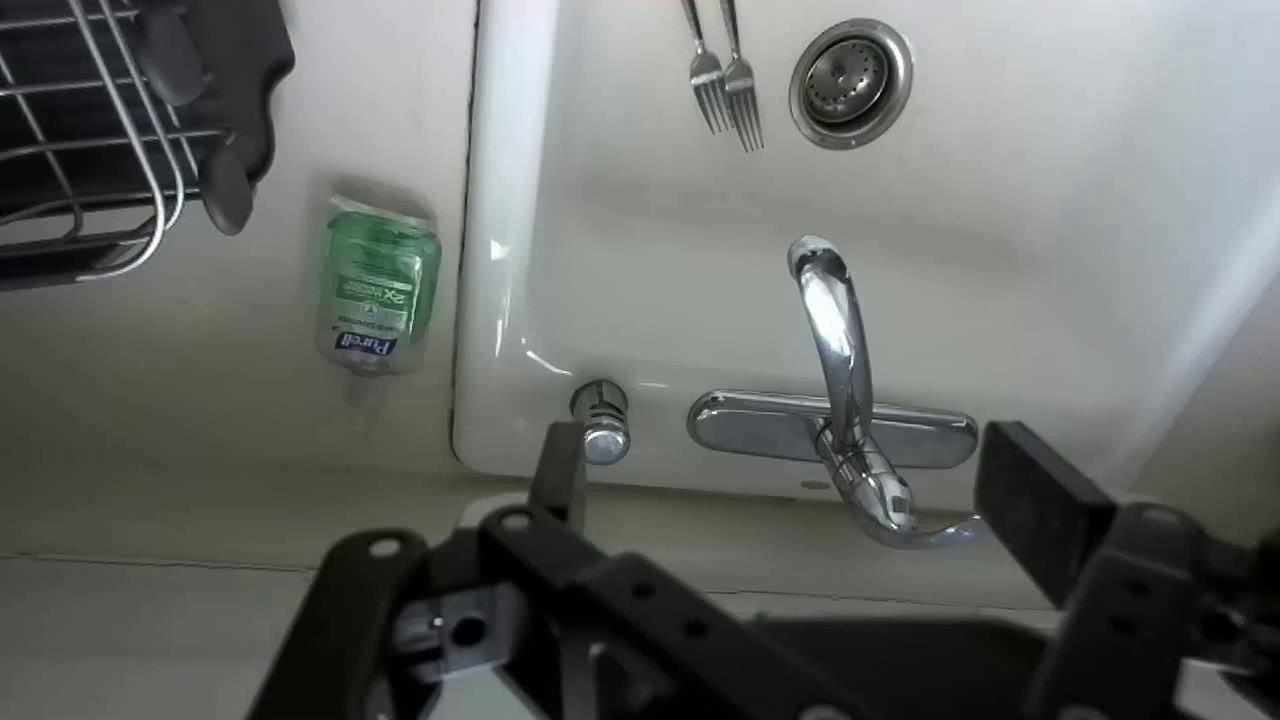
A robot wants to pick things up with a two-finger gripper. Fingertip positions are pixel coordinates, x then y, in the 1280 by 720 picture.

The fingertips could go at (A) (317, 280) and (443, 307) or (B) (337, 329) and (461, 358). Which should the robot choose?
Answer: A

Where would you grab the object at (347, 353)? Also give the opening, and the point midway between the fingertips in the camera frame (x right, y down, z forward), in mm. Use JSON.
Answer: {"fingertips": [[313, 277], [448, 307]], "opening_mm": 90, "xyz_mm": [-181, -49, 506]}

